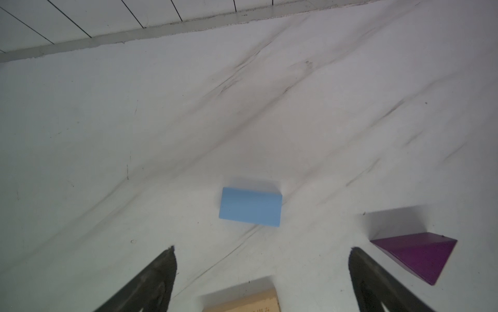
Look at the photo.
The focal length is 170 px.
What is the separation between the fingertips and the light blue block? 7.4 centimeters.
